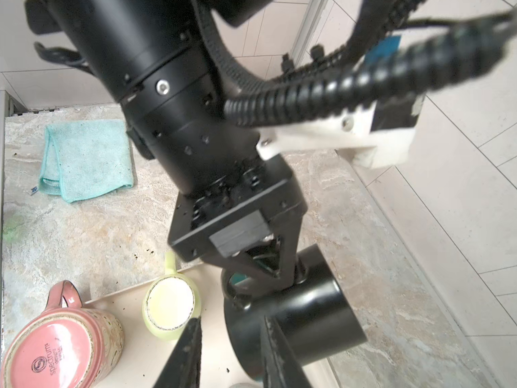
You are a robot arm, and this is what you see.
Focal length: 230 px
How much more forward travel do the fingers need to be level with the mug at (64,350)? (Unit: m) 0.08 m.
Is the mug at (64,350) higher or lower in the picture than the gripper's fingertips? Lower.
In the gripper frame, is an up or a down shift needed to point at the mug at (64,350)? Down.
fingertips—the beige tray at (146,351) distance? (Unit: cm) 31 cm.
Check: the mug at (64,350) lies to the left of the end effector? Yes.
